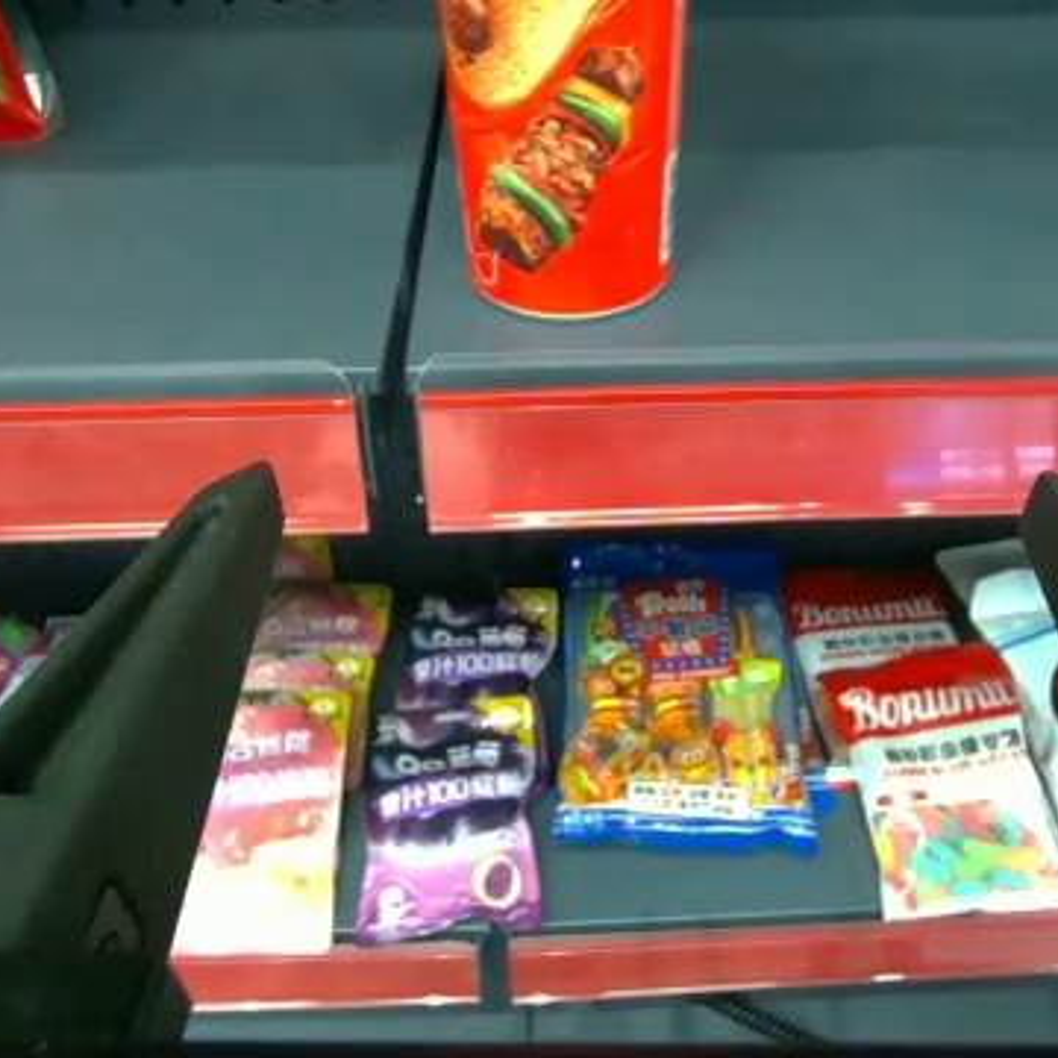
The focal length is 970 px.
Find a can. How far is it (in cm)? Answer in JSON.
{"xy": [565, 69], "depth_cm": 24.1}
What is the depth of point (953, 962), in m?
0.588
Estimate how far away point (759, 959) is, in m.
0.578
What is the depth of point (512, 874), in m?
0.578
